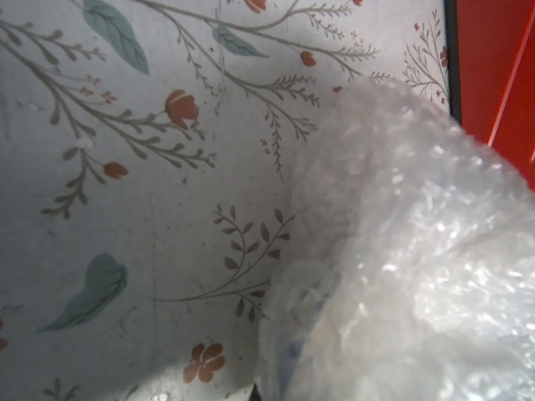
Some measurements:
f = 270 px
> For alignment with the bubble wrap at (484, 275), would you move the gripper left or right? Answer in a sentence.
The side of the gripper that the bubble wrap at (484, 275) is on is the right.
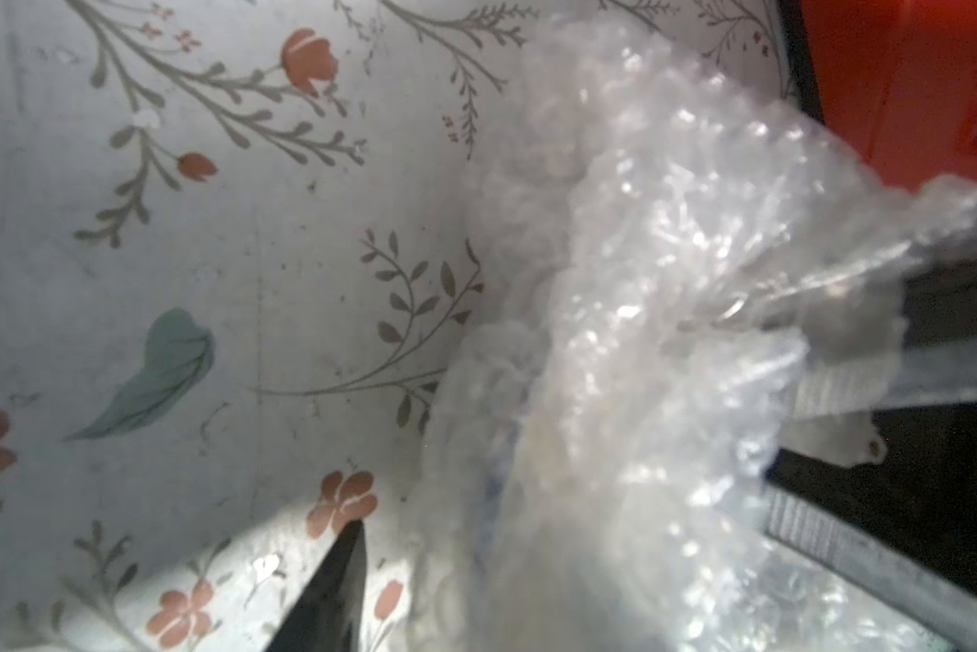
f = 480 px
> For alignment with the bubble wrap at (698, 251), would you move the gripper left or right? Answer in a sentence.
The side of the gripper that the bubble wrap at (698, 251) is on is the right.
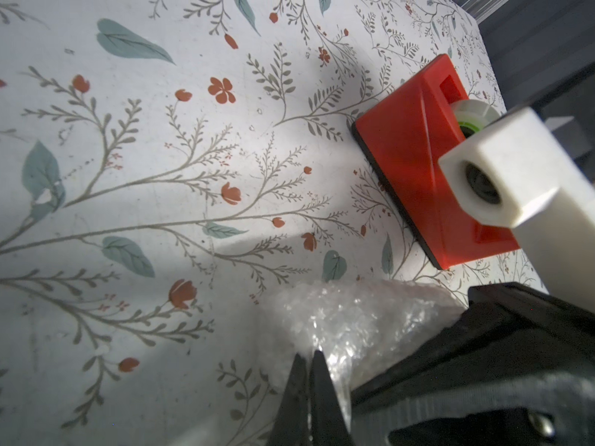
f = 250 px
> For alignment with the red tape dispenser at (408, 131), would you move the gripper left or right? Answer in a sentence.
The side of the gripper that the red tape dispenser at (408, 131) is on is the right.
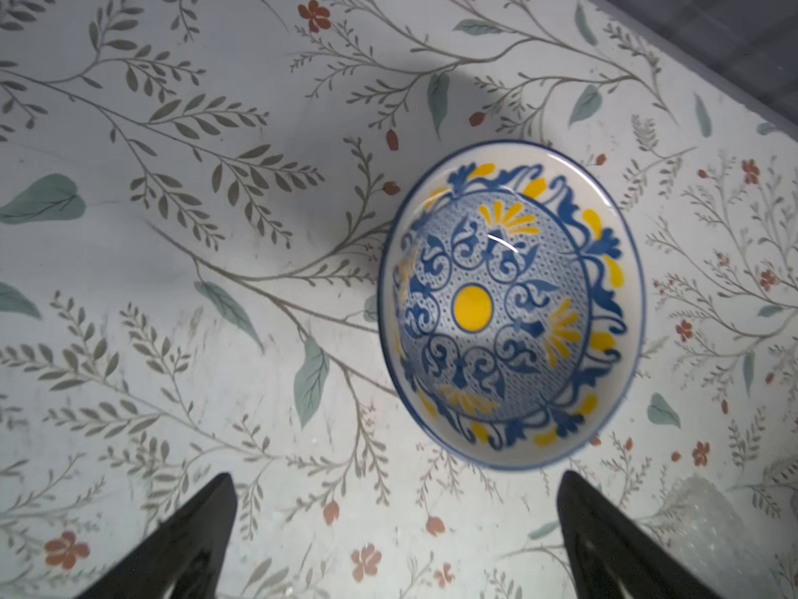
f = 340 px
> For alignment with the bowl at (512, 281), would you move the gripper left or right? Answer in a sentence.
The side of the gripper that the bowl at (512, 281) is on is the right.
